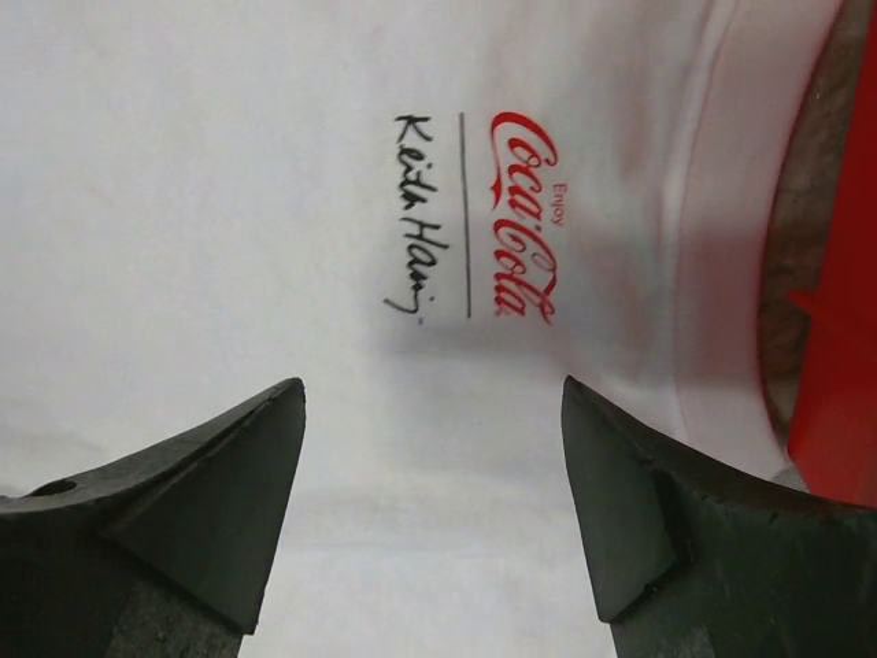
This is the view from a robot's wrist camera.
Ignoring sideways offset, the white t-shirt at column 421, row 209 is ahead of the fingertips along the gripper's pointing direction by 0.052 m.
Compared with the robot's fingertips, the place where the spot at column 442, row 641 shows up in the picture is lower.
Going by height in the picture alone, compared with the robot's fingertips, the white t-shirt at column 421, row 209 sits higher.
